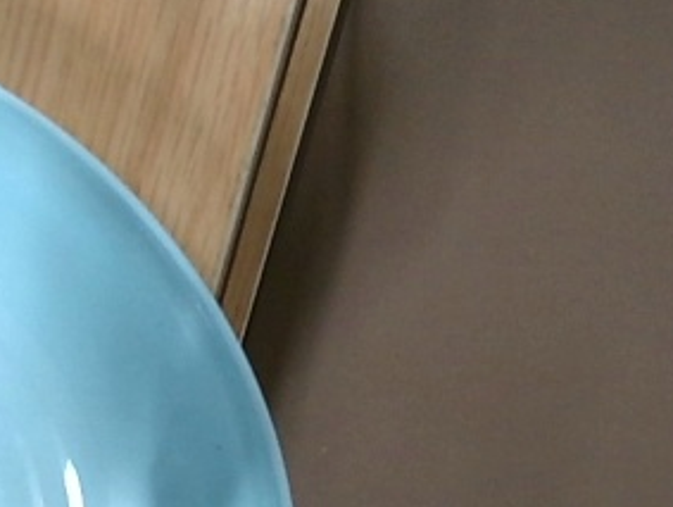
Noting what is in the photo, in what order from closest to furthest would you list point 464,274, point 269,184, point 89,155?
1. point 89,155
2. point 269,184
3. point 464,274

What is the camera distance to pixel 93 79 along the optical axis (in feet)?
0.509

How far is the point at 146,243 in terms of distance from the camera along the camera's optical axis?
0.151 metres

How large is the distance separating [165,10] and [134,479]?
8.2cm

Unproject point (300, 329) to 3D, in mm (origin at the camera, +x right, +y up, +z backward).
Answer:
(-13, -27, -325)

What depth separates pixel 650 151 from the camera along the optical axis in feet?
1.024

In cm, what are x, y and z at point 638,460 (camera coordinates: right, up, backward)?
(10.7, -7.3, -33.1)

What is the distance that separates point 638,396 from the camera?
0.327 metres

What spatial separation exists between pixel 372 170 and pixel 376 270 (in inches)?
1.37

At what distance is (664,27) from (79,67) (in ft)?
0.712

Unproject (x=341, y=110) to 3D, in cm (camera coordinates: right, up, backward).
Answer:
(0.1, 4.8, -31.2)

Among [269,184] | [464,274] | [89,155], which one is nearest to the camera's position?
[89,155]

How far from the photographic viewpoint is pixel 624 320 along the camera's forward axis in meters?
0.322

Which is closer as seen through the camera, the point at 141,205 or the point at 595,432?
the point at 141,205

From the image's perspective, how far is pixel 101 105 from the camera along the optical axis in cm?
15.6

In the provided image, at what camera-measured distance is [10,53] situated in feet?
0.507

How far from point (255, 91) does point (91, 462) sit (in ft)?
0.237

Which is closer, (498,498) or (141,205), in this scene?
(141,205)

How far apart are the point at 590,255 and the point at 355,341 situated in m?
0.086

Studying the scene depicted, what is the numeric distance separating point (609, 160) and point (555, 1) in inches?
2.20

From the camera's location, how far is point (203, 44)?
0.506 ft

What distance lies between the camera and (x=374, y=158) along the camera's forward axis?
0.314 metres

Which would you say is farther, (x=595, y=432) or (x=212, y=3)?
(x=595, y=432)
